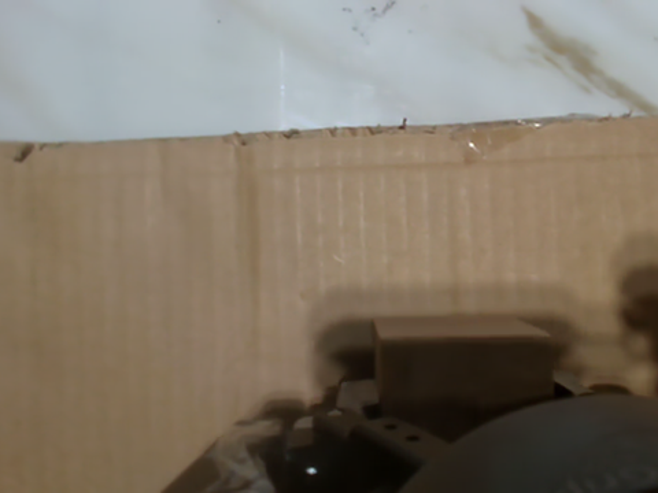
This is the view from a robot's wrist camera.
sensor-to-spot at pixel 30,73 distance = 24 centimeters
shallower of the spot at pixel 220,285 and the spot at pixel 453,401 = the spot at pixel 453,401
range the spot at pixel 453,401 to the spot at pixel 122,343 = 13 centimeters
